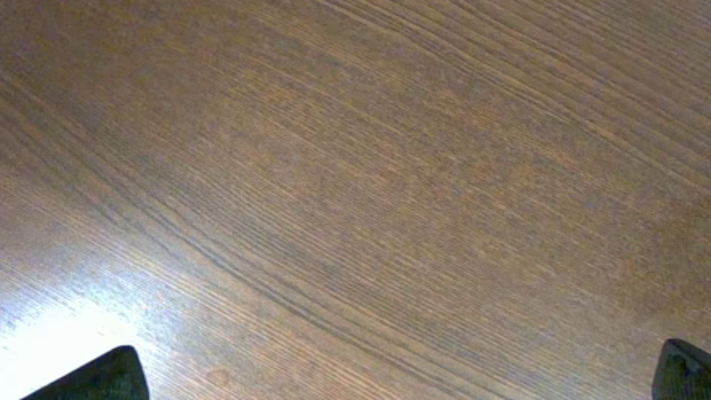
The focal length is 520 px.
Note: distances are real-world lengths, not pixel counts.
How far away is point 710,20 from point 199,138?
0.929 feet

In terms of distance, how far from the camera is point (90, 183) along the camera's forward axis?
323 millimetres

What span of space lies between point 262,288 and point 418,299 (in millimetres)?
89

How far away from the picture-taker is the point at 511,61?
27.0 centimetres

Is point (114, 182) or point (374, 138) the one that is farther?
point (114, 182)

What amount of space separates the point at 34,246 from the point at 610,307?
337 mm

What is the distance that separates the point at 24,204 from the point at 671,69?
37.8 cm

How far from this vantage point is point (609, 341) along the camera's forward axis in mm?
268

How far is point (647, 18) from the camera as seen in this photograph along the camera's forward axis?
0.255 metres

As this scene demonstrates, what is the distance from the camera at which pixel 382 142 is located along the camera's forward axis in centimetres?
28.6

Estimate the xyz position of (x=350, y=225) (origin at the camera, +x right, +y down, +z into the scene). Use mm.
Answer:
(-2, 14, 293)

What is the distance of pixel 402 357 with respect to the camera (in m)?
0.292

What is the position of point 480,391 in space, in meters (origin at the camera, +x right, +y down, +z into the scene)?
(0.069, 0.105, 0.284)

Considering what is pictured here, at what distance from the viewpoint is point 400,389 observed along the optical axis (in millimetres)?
293

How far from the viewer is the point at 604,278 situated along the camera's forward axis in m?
0.267

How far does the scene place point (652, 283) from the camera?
26.2 cm

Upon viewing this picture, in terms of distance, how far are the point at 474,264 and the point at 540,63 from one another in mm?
113

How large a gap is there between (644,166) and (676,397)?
0.206m

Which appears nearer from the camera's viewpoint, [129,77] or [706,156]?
[706,156]

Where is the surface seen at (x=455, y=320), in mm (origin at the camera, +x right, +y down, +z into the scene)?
(55, 66, 284)

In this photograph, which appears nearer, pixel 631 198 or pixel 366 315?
pixel 631 198
